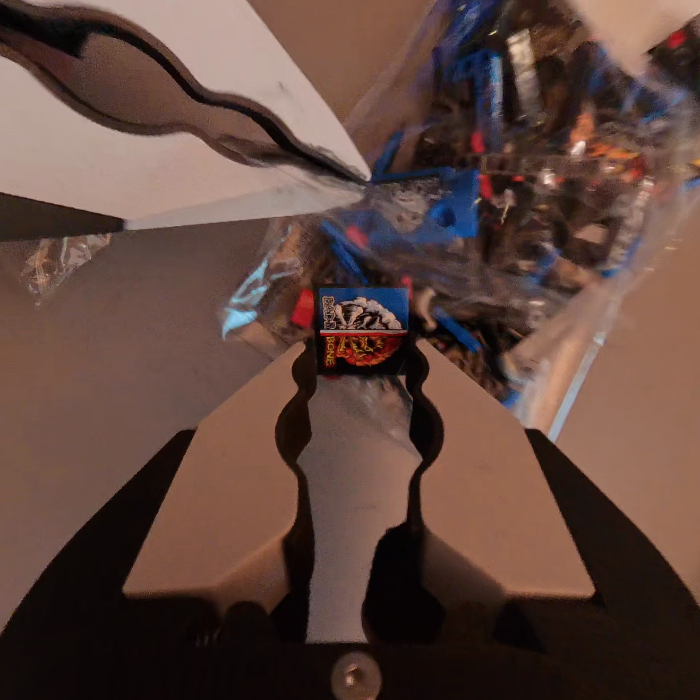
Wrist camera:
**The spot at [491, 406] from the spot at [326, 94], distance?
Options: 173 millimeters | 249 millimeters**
173 millimeters

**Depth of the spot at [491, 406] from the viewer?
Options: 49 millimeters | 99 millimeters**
99 millimeters

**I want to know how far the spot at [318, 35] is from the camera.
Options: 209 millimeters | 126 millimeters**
209 millimeters

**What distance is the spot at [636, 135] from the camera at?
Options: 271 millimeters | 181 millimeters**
181 millimeters

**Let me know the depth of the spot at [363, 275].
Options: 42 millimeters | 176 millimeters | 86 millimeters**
176 millimeters

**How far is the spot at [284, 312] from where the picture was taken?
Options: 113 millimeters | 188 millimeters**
188 millimeters

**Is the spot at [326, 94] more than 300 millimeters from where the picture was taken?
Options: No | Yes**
No

